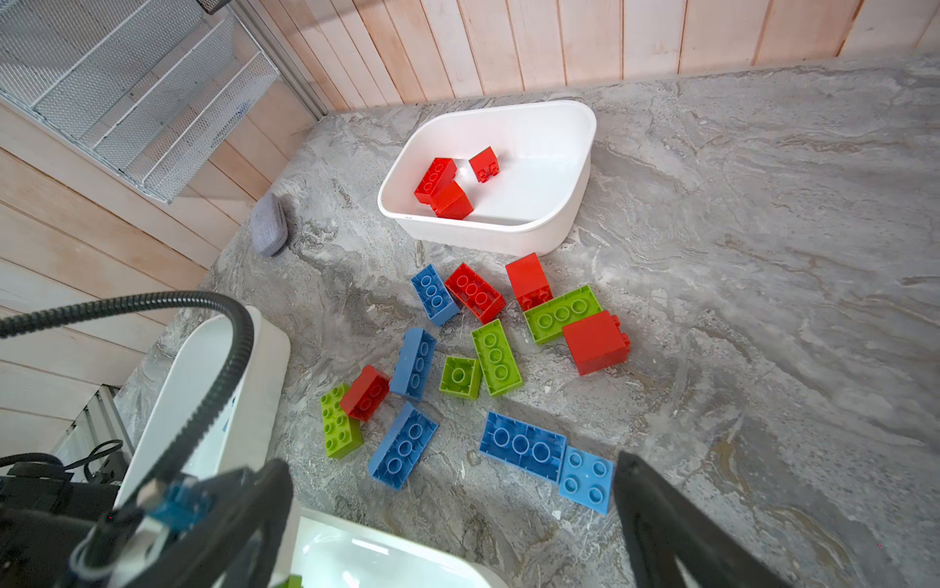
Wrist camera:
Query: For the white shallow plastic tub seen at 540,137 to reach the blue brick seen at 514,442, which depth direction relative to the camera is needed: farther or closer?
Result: closer
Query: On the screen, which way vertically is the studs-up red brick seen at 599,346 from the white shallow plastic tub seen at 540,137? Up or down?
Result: down
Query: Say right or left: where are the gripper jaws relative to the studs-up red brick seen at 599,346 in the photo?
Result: left
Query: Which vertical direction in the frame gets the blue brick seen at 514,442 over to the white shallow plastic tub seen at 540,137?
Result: up
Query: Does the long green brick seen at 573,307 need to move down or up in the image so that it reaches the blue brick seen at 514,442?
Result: down
